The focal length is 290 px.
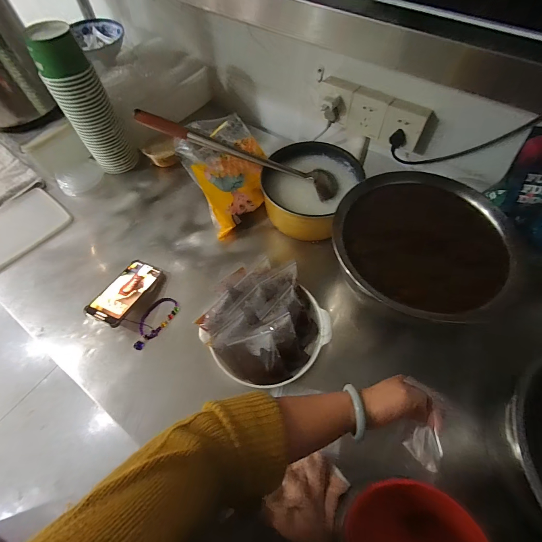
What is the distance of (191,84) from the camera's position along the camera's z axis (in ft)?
2.95

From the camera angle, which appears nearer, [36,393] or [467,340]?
[467,340]

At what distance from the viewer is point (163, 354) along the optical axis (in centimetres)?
57.5

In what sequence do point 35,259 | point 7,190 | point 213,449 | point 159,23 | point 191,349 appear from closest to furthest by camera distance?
point 213,449 < point 191,349 < point 35,259 < point 7,190 < point 159,23

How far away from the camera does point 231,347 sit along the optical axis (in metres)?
0.54

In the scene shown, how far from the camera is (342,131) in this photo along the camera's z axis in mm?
806

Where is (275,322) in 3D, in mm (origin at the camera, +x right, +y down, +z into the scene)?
(8, 96, 545)

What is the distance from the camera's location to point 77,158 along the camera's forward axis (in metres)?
0.78

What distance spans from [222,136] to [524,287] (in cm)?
67.9

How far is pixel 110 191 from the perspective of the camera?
811 mm

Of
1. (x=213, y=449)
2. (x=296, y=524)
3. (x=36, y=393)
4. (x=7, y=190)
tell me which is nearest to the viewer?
(x=213, y=449)

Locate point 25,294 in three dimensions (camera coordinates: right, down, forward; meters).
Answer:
(-0.533, 0.052, 0.641)

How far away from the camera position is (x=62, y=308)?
0.63 meters

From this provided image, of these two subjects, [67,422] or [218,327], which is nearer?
[218,327]

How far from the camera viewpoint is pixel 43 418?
3.926 feet

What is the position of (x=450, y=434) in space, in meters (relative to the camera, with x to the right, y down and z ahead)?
(0.368, 0.334, 0.604)

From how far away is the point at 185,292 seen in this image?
64.1cm

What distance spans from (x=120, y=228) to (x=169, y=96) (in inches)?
17.47

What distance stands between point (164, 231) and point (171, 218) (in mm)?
42

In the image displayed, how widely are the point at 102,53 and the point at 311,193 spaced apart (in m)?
0.77

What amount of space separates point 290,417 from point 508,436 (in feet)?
1.07

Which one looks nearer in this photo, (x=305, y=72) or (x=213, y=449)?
(x=213, y=449)

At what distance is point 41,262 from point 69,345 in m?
0.24
